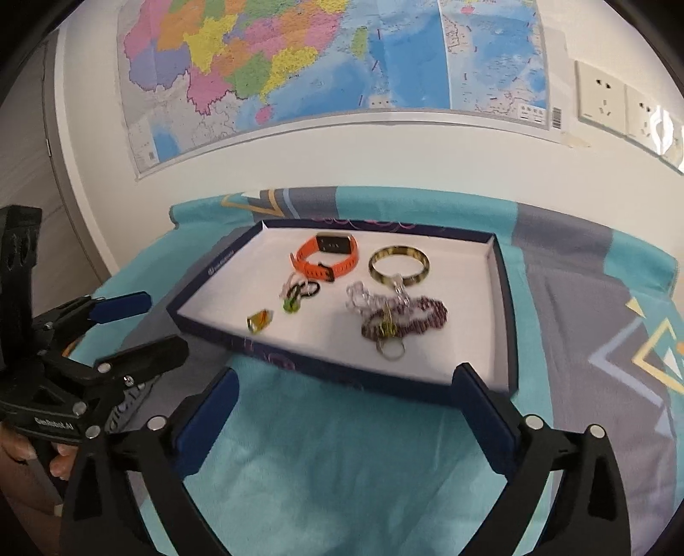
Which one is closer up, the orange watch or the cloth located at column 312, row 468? The cloth, by the look of it.
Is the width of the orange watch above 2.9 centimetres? Yep.
